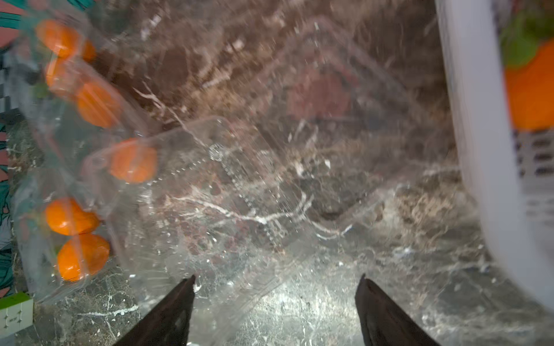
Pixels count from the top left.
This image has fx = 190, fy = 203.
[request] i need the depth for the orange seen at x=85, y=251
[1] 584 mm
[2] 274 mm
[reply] [2]
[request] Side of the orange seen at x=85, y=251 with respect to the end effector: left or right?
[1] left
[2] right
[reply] [1]
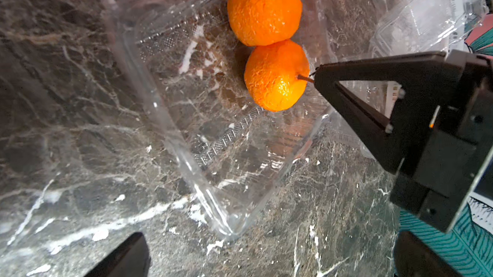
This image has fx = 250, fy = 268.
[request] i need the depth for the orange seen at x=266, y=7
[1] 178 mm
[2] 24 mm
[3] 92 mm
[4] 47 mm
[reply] [1]
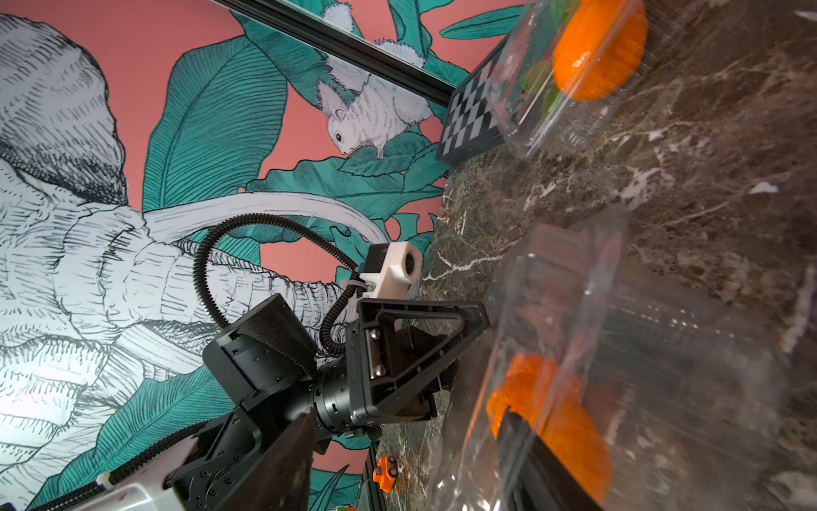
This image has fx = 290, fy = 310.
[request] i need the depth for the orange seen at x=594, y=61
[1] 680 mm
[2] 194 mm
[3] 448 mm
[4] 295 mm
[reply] [2]
